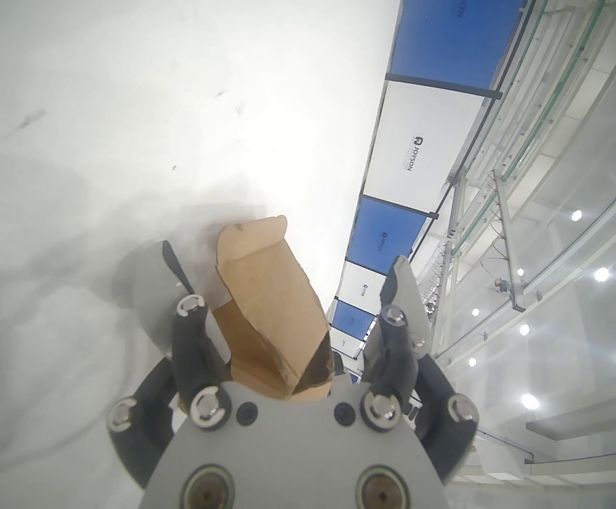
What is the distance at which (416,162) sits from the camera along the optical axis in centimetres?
272.3

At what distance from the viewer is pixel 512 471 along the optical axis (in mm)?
3866

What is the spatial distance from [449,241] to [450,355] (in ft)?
9.74

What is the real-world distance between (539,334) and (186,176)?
611.3 cm

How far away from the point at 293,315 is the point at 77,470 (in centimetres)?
14.2

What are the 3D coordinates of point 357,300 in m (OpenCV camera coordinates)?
(1.266, 0.984, 4.969)

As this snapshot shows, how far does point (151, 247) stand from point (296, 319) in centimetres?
8.2

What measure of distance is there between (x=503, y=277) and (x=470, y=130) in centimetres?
393.5

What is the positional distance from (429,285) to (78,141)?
7192mm

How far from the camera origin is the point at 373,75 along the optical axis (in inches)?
12.25

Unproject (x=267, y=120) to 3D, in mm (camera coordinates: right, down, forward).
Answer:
(-21, -88, 150)

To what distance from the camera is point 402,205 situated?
3.15 metres

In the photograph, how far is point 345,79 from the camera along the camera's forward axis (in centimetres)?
23.6

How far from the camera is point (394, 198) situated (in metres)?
3.15

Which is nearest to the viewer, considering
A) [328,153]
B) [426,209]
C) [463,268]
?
[328,153]

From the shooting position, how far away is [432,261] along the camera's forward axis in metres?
5.94

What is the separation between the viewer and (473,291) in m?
5.45

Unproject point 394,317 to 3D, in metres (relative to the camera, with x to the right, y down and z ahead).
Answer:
(0.038, 0.025, 0.091)

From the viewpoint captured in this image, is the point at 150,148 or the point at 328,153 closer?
the point at 150,148

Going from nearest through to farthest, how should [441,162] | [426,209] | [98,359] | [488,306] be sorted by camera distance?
[98,359]
[441,162]
[426,209]
[488,306]

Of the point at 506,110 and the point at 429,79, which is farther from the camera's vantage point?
the point at 506,110

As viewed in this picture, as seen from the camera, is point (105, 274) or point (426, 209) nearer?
point (105, 274)

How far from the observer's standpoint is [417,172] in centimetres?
278.0
